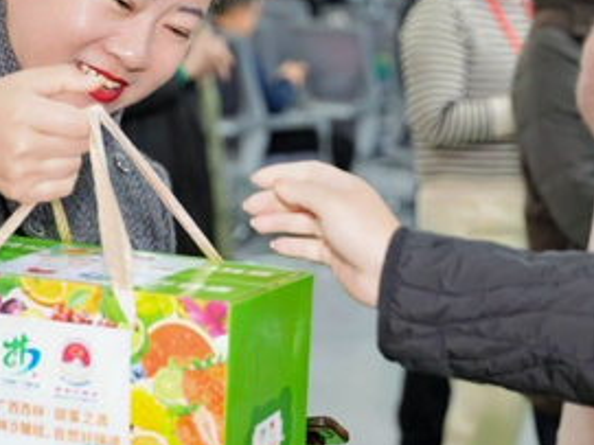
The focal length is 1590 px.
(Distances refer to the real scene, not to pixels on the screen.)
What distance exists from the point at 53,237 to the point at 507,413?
2.15 m

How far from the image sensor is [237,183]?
7.21 metres

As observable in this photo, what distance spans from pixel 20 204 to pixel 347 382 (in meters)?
3.90

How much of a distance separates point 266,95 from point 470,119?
3473 mm

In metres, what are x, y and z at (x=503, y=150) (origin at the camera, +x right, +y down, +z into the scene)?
(0.47, -0.16, 3.62)

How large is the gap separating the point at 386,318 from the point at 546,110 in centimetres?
189

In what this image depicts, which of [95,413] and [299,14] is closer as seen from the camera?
[95,413]

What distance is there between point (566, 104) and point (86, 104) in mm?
1805

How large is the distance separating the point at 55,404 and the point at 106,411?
0.04 metres

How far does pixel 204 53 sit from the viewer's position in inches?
158

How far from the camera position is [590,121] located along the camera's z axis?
2103 millimetres

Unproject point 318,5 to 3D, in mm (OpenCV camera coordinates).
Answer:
(159, -1544, 11411)

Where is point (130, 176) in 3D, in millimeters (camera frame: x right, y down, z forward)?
(-165, -45, 1596)

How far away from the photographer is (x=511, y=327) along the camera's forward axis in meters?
1.19

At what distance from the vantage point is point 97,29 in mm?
1480

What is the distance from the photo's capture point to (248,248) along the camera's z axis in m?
6.76

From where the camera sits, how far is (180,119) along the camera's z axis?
3.64 m

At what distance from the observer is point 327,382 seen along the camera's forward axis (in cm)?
519

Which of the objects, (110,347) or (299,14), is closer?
(110,347)

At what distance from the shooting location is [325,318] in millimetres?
5948
